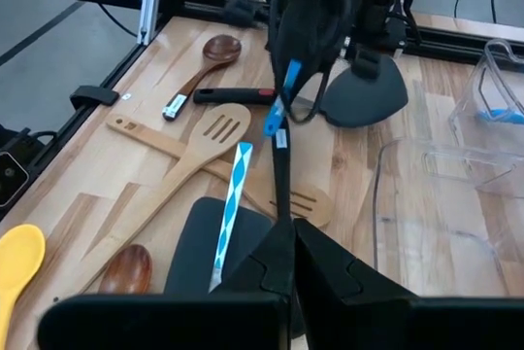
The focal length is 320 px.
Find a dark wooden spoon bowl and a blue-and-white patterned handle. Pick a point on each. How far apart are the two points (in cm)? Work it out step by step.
Dark wooden spoon bowl: at (125, 280), depth ≈ 27.0 cm
Blue-and-white patterned handle: at (245, 147), depth ≈ 30.4 cm
Offset across the image ≈ 15.4 cm
Depth offset = 30.4 - 27.0 = 3.4 cm
Straight-line distance = √(offset across the image² + depth offset²) = √(15.4² + 3.4²) = 15.8 cm
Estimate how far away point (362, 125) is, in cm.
39.5
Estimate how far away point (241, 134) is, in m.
0.385
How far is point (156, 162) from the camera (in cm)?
37.1
